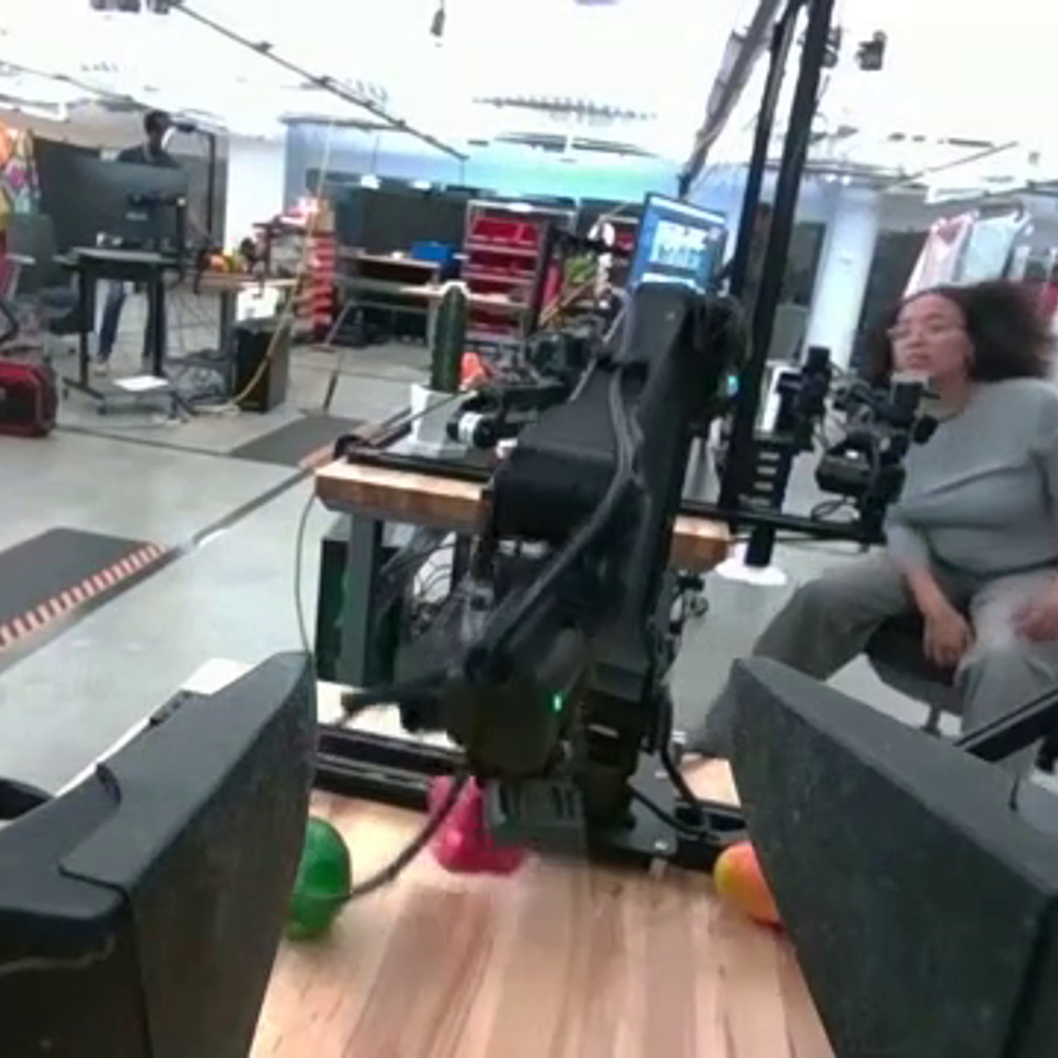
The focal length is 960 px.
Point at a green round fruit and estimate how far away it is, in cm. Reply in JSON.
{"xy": [324, 877], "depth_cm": 62.2}
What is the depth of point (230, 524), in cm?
434.6
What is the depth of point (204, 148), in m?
5.411
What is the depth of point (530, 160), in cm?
527.3
